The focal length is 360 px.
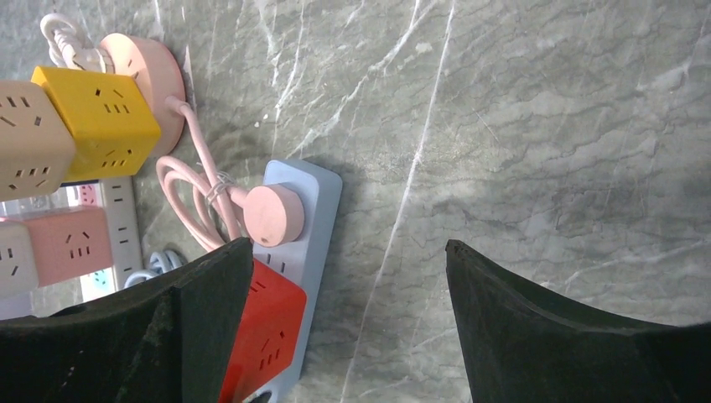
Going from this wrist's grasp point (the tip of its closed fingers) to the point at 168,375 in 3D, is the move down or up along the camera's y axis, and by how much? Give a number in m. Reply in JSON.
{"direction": "down", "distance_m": 0.024}

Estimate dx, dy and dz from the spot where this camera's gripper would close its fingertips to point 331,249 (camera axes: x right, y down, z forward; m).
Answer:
(-0.015, 0.015, 0.095)

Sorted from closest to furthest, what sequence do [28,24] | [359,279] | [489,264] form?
1. [489,264]
2. [359,279]
3. [28,24]

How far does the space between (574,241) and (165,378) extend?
16.8 cm

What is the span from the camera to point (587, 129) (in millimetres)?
159

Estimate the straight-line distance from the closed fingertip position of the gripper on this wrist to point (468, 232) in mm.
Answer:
76

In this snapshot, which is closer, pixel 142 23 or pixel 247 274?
pixel 247 274

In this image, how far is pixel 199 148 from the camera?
0.25 m

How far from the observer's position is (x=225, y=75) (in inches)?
10.73

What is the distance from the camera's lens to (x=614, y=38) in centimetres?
14.9

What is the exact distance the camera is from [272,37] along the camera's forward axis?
0.799 ft

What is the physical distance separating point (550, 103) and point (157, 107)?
0.892ft

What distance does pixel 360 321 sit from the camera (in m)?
0.24

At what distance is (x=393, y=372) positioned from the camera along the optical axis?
0.761 feet

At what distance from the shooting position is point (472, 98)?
0.18 m

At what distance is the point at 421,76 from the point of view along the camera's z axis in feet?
0.64

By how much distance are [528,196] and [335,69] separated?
0.13 m

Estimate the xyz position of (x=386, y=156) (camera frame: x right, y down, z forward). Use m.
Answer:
(0.014, -0.025, 0.212)

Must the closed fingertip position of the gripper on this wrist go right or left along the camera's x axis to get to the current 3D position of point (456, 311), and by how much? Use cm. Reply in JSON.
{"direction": "right", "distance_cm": 4.0}

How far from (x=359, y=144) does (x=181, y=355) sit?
0.15 meters

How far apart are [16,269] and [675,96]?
0.43m

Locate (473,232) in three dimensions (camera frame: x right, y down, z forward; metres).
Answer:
(0.059, 0.017, 0.192)

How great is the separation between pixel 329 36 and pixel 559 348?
0.21 m

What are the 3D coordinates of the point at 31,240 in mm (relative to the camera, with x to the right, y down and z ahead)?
(-270, 33, 294)

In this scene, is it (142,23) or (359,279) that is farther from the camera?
(142,23)

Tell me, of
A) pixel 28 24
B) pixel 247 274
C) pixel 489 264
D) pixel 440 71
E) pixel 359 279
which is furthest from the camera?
pixel 28 24

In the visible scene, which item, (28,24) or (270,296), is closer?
(270,296)
